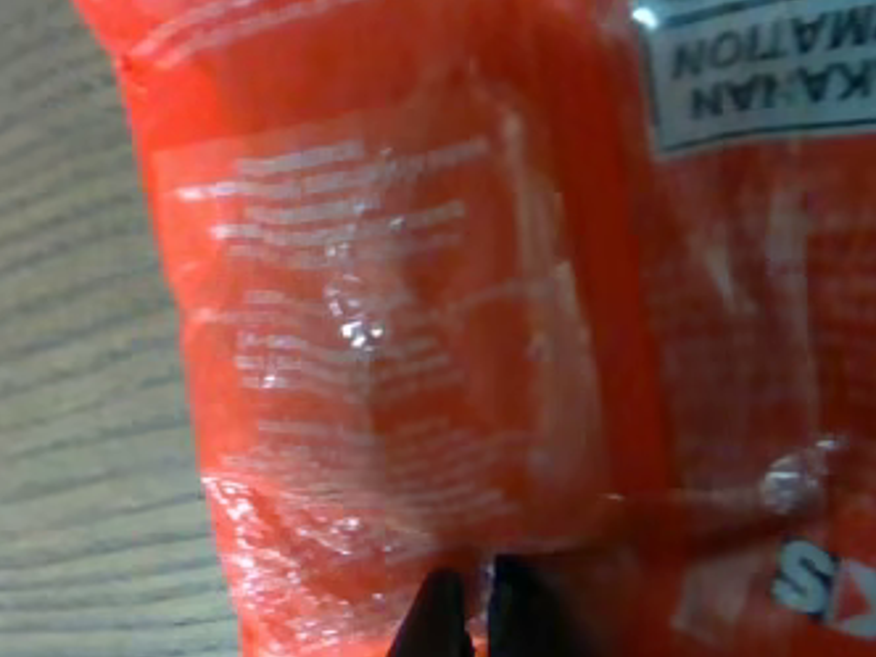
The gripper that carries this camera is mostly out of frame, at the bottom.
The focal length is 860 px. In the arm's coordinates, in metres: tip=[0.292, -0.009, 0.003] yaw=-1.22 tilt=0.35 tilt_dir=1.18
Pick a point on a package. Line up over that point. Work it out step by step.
Package: pixel (689, 162)
Going straight down, the gripper lands at: (495, 571)
Error right in the picture ≈ 0.022 m
Error up in the picture ≈ 0.052 m
Picture right, in the arm's axes = (cos(yaw), sin(yaw)) = (cos(-1.22), sin(-1.22)) = (0.344, -0.939)
Picture up, in the arm's axes = (-sin(yaw), cos(yaw)) = (0.939, 0.344)
Move = error right · picture right + error up · picture up = 0.022 · (0.344, -0.939) + 0.052 · (0.939, 0.344) = (0.056, -0.003) m
Target = tip + move = (0.292, -0.009) + (0.056, -0.003) = (0.348, -0.012) m
Distance to move = √(0.056² + (-0.003)²) = 0.056 m
Lined up already (within 0.02 m)? 0.056 ≥ 0.02, so no
